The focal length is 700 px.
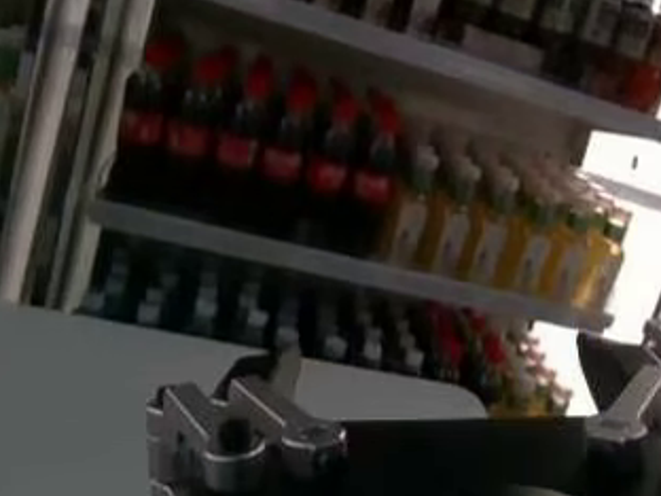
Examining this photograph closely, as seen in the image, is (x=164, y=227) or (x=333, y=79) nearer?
(x=164, y=227)

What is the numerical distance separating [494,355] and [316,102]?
53.0 cm

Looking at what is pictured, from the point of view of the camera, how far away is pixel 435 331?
1262 millimetres

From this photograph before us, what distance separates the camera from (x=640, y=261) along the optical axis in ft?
6.121

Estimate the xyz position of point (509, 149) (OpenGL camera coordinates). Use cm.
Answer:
(35.9, 19.7, -136.2)

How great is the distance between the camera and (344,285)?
1.401 m

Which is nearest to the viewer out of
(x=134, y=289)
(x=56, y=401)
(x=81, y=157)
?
(x=56, y=401)

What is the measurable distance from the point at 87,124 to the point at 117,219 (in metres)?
0.140

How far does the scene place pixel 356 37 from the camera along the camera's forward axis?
103.8cm

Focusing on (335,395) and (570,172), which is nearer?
(335,395)

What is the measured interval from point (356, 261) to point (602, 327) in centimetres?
46.1

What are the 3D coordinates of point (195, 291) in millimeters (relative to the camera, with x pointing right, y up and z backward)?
(-221, -71, -1235)

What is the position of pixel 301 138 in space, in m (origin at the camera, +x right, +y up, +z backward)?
(-0.040, 0.167, -1.079)

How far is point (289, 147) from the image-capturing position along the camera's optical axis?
107.9 centimetres

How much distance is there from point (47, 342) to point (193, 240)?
0.559m

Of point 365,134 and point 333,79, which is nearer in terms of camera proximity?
point 365,134

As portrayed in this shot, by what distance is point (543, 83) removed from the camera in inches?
43.35

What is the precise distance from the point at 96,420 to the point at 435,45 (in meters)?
0.771

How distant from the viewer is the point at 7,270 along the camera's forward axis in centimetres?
96.8

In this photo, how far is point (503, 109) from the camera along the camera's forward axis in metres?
1.444

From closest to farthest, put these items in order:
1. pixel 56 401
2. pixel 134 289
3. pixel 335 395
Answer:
1. pixel 56 401
2. pixel 335 395
3. pixel 134 289

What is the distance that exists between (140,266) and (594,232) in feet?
2.603

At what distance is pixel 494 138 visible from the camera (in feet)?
4.706
